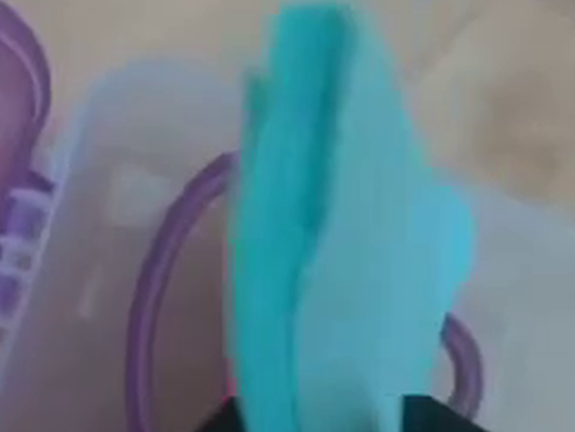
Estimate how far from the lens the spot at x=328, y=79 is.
0.098 m

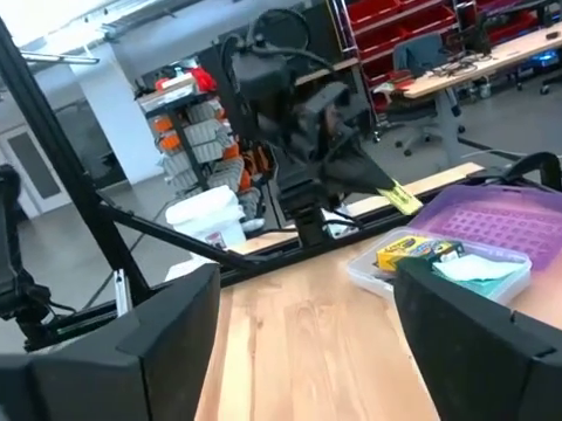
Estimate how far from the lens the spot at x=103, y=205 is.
0.662 m

